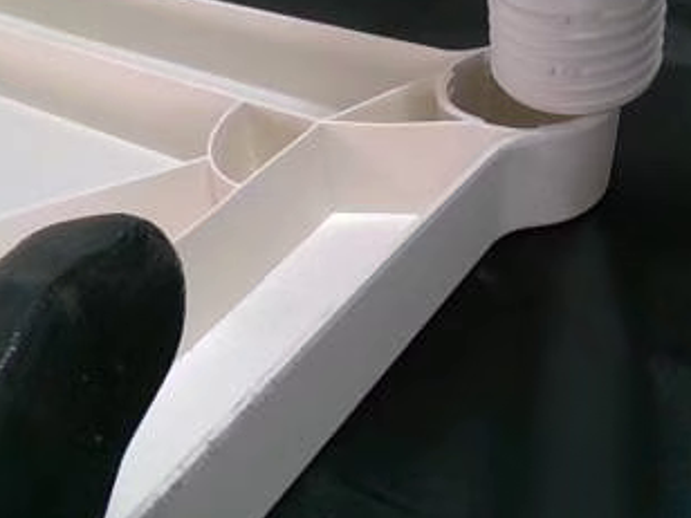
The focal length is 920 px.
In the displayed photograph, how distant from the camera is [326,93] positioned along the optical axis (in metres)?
0.31

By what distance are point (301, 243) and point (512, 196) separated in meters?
0.06

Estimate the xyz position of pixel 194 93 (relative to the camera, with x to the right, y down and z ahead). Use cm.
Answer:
(-5.0, -5.5, 30.2)

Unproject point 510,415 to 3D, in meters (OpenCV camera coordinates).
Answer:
(0.041, 0.039, 0.230)

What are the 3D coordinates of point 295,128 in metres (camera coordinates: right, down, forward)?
(-0.015, -0.040, 0.278)

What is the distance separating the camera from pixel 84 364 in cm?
7.7

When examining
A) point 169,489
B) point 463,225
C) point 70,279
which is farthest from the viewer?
point 463,225

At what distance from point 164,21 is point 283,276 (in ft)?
0.46

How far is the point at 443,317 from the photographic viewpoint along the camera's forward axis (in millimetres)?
255

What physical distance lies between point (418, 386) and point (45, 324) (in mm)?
173

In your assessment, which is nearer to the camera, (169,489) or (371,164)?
(169,489)

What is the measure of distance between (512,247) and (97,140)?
0.506ft

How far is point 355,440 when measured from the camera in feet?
0.74

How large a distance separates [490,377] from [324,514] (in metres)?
0.06

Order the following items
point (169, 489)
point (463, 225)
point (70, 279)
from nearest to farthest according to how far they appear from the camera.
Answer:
point (70, 279) → point (169, 489) → point (463, 225)

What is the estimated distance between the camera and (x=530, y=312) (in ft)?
0.84

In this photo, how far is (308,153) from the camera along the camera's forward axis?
0.26 m

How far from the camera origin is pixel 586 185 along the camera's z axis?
26.6 cm

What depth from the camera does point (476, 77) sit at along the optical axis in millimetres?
270

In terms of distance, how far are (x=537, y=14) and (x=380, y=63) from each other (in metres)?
0.07

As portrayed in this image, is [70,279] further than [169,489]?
No

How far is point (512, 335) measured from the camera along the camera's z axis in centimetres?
24.9
